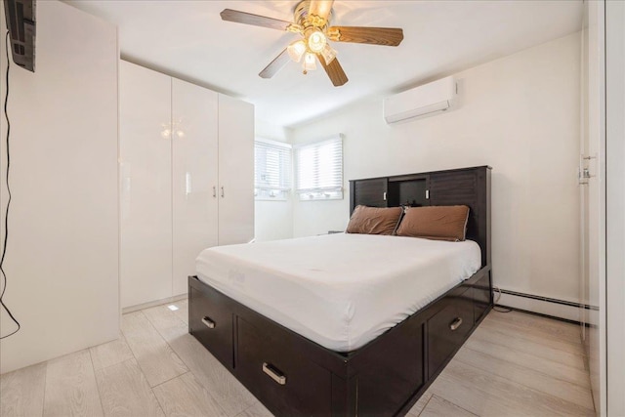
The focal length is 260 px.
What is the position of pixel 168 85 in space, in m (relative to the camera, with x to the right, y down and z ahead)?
(-1.49, -1.28, 2.74)

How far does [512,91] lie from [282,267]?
2728 mm

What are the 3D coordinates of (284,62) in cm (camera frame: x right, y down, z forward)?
(-22, -115, 209)

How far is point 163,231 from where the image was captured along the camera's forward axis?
2.72 metres

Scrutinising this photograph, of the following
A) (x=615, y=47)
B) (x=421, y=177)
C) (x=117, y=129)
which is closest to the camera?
(x=615, y=47)

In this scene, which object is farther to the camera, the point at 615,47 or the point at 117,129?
the point at 117,129

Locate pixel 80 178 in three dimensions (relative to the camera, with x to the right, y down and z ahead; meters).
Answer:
(-1.61, -0.21, 1.83)

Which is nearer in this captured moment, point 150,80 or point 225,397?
point 225,397

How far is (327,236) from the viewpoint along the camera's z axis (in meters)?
2.74

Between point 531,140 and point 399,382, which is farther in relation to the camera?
point 531,140

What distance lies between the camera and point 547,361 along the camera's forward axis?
1644 millimetres

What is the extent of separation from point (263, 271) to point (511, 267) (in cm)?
246

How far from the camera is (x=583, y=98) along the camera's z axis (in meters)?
1.95

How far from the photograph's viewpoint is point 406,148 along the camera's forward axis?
3.23 meters

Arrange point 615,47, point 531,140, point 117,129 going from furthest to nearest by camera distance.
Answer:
point 531,140 > point 117,129 > point 615,47

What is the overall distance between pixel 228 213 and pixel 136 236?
998 mm

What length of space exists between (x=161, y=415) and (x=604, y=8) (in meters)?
2.41

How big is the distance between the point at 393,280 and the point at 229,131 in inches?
109

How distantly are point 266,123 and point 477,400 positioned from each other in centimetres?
414

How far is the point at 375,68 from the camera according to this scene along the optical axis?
272 cm

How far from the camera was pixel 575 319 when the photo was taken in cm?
217

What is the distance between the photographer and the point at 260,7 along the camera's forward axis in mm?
1894

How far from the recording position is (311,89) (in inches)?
126
